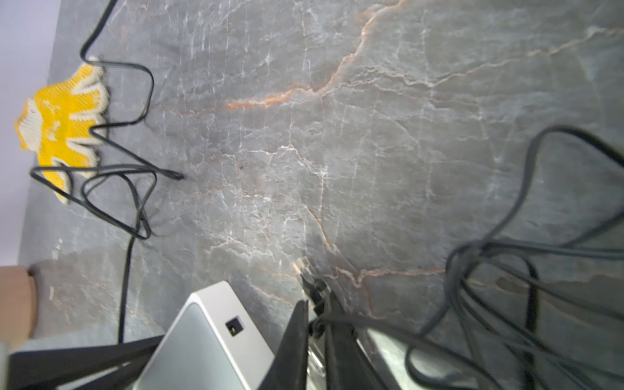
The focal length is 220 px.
Let me know the depth of the Ethernet plug at <304, 269>. Tell me briefly.

I'd say 12.1 centimeters.

Let me know the depth of the spot at <572, 159>. Tell me briefly.

I'd say 7.6 centimeters.

Let me know the depth of the spot at <450, 196>. Tell me briefly.

I'd say 9.1 centimeters.

Let me know the depth of the spot at <427, 362>. Tell me briefly.

I'd say 9.2 centimeters.

Let me know the depth of the spot at <455, 33>. Tell me briefly.

I'd say 9.3 centimeters.

Let me know the depth of the spot at <327, 310>. Tell me briefly.

I'd say 10.5 centimeters.

The Ethernet plug at <304, 269> to the spot at <105, 112>, how far? Tell me briefly.

About 27.9 centimeters apart.

What is the distance between the camera and the spot at <333, 157>? Tell me briefly.

That's 11.6 centimeters.

